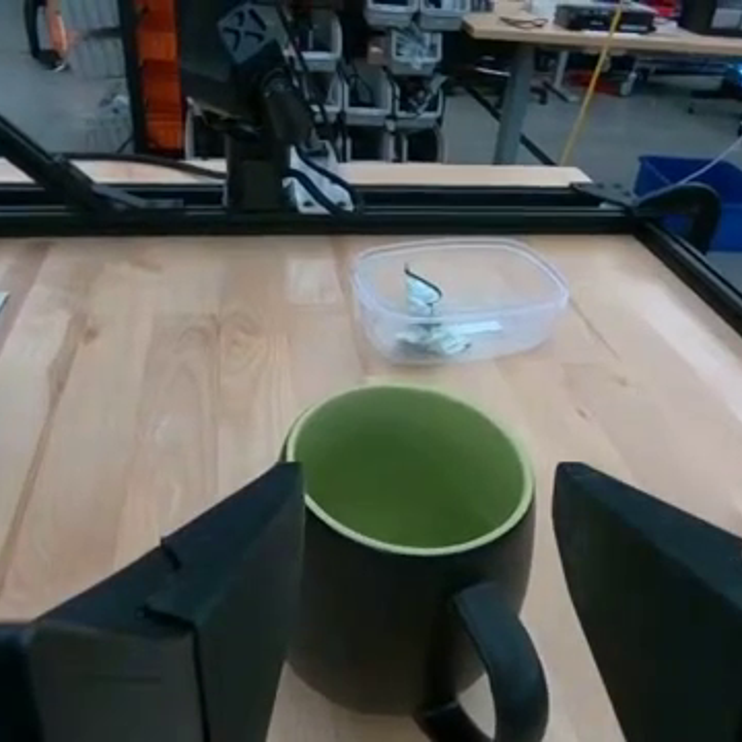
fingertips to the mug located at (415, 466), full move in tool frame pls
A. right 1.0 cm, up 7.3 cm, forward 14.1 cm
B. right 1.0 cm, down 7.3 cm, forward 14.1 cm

B

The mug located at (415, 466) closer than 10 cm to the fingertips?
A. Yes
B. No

B

